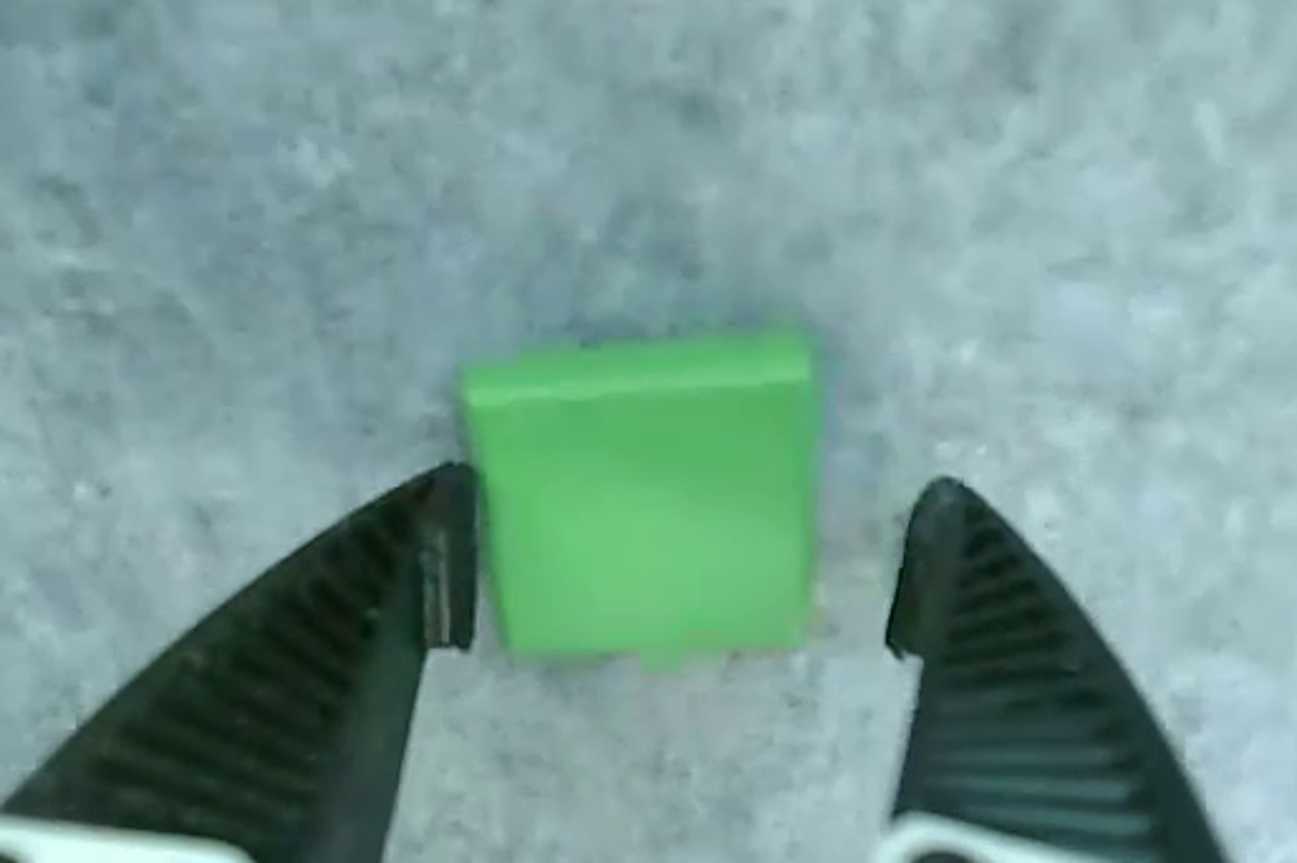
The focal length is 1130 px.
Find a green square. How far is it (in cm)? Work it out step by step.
Pixel: (647, 485)
Edge pixels: (482, 515), (814, 486)
Apparent span = sqrt((814 - 482)**2 + (515 - 486)**2) = 333 px
Actual span ~ 3.4 cm
Distance from the camera = focal length * actual span / apparent span = 1130 * 3.4 / 333 = 11.5 cm
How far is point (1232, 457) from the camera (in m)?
0.123
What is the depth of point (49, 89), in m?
0.110
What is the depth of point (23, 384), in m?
0.125
